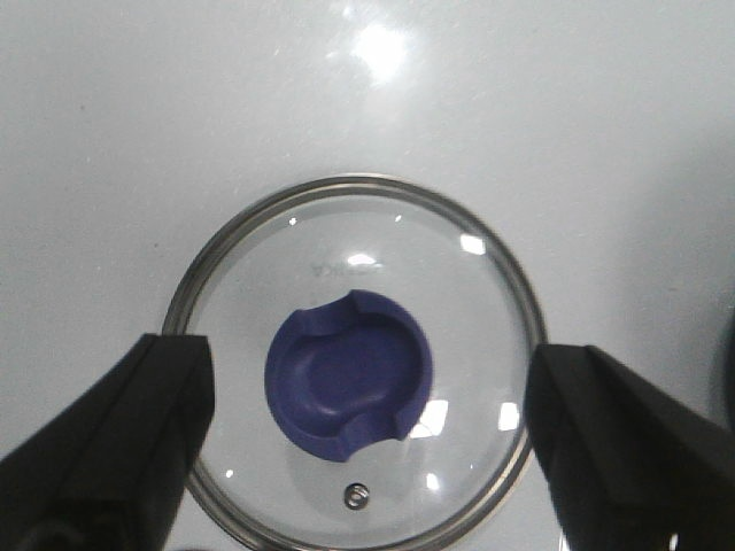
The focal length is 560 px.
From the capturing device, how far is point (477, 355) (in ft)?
0.835

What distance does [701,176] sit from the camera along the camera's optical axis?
263 mm

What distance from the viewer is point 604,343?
10.02 inches

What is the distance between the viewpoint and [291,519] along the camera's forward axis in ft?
0.808

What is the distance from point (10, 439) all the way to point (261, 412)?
11.2 centimetres

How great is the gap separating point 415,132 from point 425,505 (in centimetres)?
16.9

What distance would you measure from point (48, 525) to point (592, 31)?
28.6 cm

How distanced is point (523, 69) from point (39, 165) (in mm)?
234

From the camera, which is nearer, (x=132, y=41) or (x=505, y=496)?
(x=505, y=496)

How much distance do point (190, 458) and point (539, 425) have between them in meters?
0.061

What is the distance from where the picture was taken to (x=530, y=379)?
10.9 centimetres

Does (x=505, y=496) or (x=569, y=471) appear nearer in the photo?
(x=569, y=471)

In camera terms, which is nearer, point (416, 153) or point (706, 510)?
point (706, 510)

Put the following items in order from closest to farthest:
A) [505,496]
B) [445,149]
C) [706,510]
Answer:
[706,510] < [505,496] < [445,149]

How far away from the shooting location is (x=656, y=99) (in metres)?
0.268

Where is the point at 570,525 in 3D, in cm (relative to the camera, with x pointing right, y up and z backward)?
(3.0, -4.1, -8.5)

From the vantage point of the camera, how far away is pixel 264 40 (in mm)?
275

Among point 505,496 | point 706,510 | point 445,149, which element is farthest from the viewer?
point 445,149

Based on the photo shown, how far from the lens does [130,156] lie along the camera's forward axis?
0.269 meters

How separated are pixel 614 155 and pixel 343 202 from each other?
129 mm

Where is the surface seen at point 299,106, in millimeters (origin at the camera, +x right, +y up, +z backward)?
(-33, 69, -271)

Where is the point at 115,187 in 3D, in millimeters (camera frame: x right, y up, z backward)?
(-119, 29, -267)

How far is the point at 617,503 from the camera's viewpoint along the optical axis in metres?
0.073
